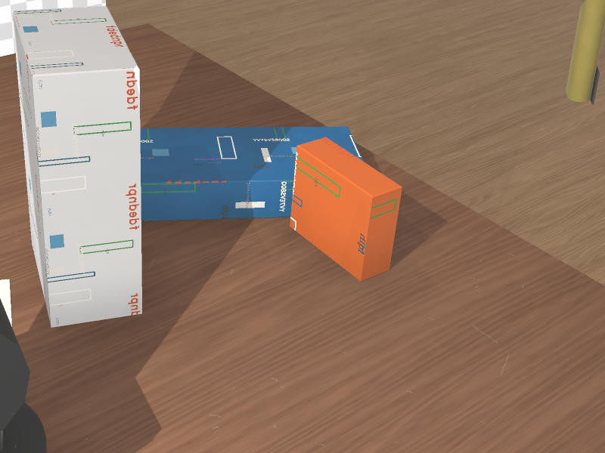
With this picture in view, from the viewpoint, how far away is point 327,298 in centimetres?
66.6

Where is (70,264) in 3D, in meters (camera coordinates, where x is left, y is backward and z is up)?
(0.141, -0.596, -0.023)

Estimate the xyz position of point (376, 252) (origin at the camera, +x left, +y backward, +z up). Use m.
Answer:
(-0.052, -0.680, -0.018)

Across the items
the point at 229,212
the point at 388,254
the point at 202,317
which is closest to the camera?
the point at 202,317

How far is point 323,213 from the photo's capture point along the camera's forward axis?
0.70m

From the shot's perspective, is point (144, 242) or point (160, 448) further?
point (144, 242)

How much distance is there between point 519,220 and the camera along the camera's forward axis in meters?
2.20

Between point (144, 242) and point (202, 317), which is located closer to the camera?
point (202, 317)

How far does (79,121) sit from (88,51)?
42 mm

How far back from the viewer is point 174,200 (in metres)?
0.72

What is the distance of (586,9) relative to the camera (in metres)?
0.54

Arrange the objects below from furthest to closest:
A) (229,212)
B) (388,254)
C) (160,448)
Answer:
(229,212)
(388,254)
(160,448)

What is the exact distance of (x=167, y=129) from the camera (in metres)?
0.78

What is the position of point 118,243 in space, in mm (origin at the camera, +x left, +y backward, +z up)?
(113, -600, -10)

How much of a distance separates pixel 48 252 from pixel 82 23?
140 millimetres

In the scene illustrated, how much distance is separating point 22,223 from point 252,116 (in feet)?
0.84

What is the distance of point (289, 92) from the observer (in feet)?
8.74

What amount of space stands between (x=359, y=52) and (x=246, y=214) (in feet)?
7.45

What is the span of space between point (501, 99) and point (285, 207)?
2.10m

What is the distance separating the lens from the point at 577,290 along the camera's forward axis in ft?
2.29

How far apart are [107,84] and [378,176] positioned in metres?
0.21

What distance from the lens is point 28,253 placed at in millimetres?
683

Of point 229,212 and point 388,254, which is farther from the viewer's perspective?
point 229,212
